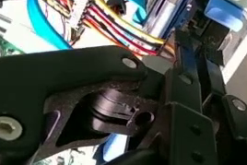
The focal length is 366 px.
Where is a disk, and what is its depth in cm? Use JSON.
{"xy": [223, 13], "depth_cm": 15.4}
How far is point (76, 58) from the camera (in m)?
0.10
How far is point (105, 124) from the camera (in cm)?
10.8
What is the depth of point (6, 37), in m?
0.31
